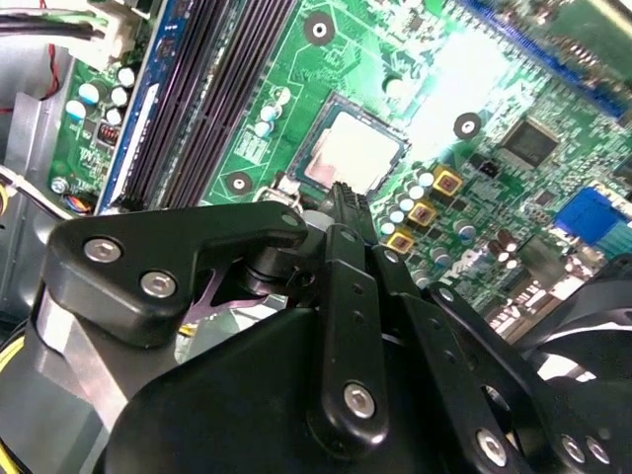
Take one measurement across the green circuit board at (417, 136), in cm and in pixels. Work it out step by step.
Physical span ≈ 15.4 cm
Edges: (264, 78), (572, 195)
Span in pixels = sqrt((572 - 264)^2 + (195 - 78)^2) = 329 px
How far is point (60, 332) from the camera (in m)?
0.071
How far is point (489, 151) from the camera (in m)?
0.177
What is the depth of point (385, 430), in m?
0.061
